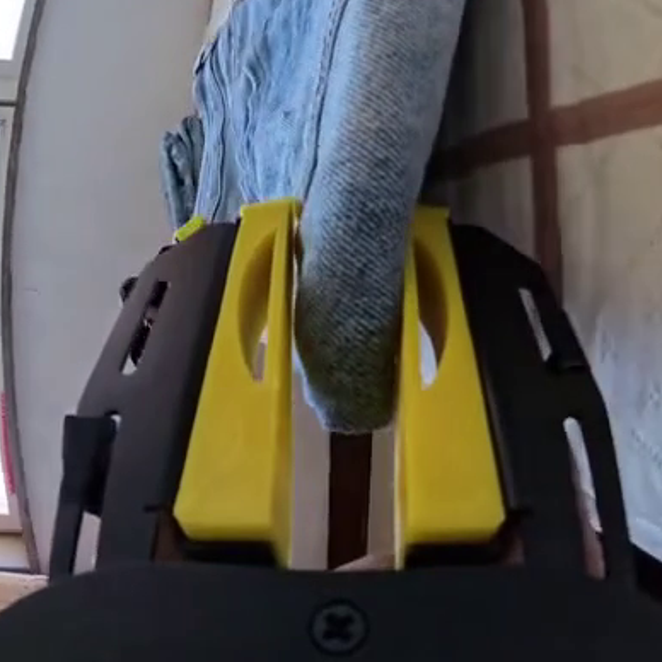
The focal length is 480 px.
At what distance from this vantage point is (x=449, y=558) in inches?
2.55

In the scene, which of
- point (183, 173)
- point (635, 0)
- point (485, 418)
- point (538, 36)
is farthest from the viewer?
point (183, 173)

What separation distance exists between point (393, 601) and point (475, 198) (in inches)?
6.18

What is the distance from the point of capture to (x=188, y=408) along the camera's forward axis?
3.02 inches

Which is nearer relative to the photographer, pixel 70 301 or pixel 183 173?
pixel 183 173

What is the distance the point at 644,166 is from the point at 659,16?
0.04 m

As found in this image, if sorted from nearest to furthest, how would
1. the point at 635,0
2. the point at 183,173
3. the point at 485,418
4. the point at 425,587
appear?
1. the point at 425,587
2. the point at 485,418
3. the point at 635,0
4. the point at 183,173

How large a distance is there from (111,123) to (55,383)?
2.446ft

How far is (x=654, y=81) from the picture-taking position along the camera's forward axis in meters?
0.10

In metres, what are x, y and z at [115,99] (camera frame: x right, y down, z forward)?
(-0.615, -0.628, 1.170)

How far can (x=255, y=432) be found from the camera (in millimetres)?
74

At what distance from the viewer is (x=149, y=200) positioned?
1.25 m

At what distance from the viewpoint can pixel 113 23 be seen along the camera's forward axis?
1121mm

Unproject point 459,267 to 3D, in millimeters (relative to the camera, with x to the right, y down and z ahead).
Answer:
(27, -13, 97)

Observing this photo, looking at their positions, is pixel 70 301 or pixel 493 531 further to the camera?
pixel 70 301

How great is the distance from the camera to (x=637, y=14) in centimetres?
10.0

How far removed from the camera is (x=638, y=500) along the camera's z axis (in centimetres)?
12.4

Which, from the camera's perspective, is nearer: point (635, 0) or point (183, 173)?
point (635, 0)

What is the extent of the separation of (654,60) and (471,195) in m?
0.09

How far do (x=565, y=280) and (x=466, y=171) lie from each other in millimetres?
64

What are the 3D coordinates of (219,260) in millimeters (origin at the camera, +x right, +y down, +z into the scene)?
(-24, -15, 100)

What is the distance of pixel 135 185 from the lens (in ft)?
4.03

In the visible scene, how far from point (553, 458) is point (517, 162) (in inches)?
4.66
